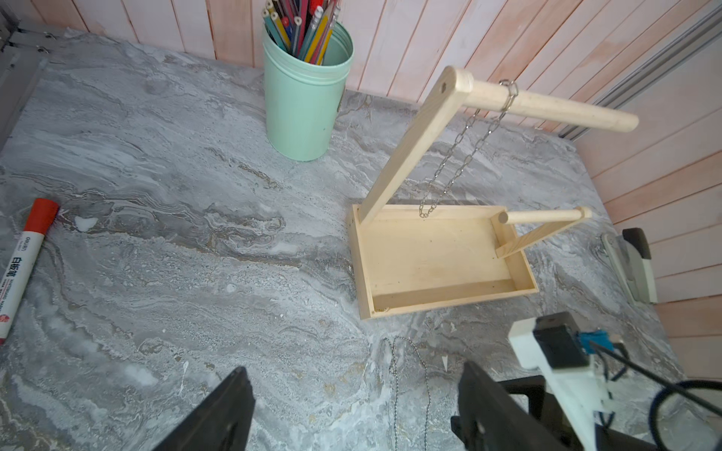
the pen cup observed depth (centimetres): 30.0
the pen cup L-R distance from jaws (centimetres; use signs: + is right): -5.9
